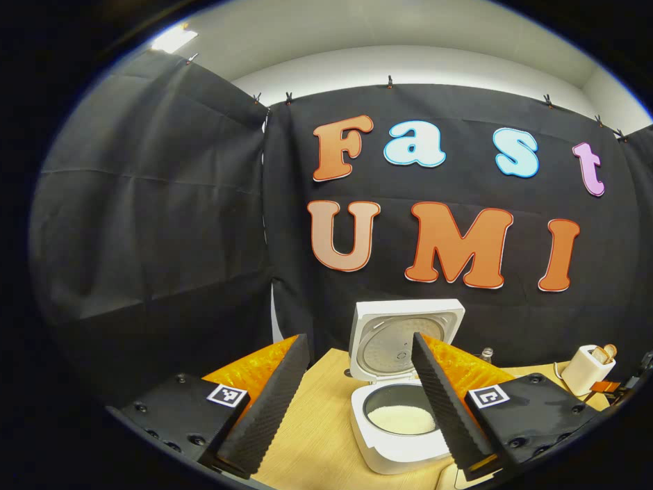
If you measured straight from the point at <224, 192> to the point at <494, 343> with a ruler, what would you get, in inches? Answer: 49.2
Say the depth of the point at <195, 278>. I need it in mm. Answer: 662
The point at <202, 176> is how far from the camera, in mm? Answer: 693
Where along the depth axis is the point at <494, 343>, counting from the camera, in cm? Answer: 58.0
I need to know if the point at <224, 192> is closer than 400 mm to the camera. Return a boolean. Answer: false
